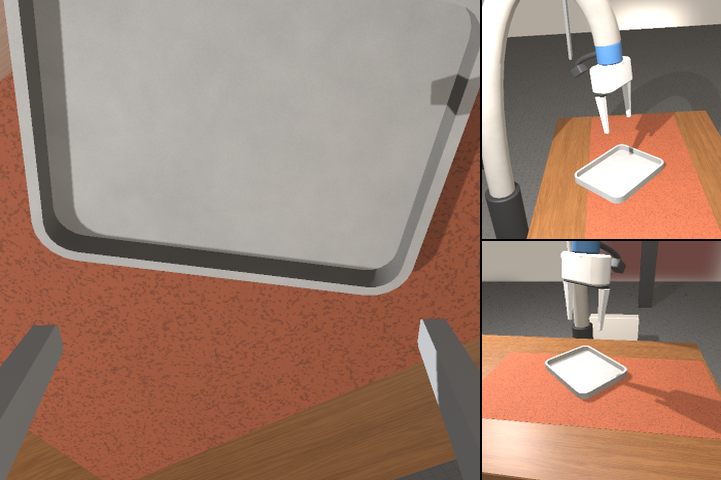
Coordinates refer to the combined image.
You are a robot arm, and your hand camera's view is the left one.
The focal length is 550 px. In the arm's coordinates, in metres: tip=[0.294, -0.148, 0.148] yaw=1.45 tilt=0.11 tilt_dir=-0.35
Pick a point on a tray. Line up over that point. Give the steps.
Tray: pixel (245, 123)
Spot straight below the gripper: (258, 126)
Error right in the picture ≈ -0.006 m
Error up in the picture ≈ 0.001 m
Picture right, in the arm's axes = (cos(yaw), sin(yaw)) = (cos(1.45), sin(1.45)) = (0.121, 0.993)
Picture up, in the arm's axes = (-sin(yaw), cos(yaw)) = (-0.993, 0.121)
Move = error right * picture right + error up * picture up = -0.006 * (0.121, 0.993) + 0.001 * (-0.993, 0.121) = (-0.002, -0.006) m
Target = tip + move = (0.294, -0.148) + (-0.002, -0.006) = (0.292, -0.154) m
Distance to move = sqrt((-0.002)^2 + (-0.006)^2) = 0.006 m
Lined up to begin with (within 0.02 m)? 0.006 < 0.02, so yes
